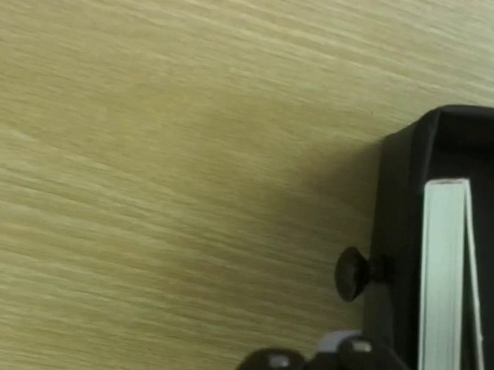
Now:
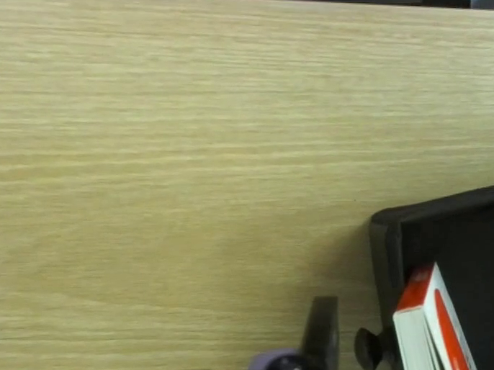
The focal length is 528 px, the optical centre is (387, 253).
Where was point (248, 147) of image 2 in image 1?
[268, 13]
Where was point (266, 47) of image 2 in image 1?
out of view
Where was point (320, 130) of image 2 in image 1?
[354, 23]
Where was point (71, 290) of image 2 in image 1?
out of view
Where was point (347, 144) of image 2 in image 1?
[379, 48]
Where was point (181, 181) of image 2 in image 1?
[177, 25]
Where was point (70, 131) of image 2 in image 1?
out of view
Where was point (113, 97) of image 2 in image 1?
out of view
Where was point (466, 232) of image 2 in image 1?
[486, 184]
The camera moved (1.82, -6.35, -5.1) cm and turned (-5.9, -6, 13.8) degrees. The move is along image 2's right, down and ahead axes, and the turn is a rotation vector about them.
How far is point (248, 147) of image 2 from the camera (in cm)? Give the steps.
In image 1: (268, 13)
Lens distortion: small
With the camera's turn undone = (268, 13) rotated by (5.9, 6, -13.8) degrees = (259, -18)
Disparity in y = -18 - 147 = -165 px
Pixels from centre = -18 - 253 = -271 px
Depth = (focal length * move down - pixels from centre * move ahead) / disparity = (528 * (-6.35) - (-271) * (-5.1)) / (-165) = (-3352.8 - 1382.1) / (-165) = -4734.9 / (-165) = 28.7 cm
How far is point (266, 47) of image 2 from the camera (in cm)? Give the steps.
In image 1: out of view, so can't triangulate
Estimated depth: about 28.4 cm
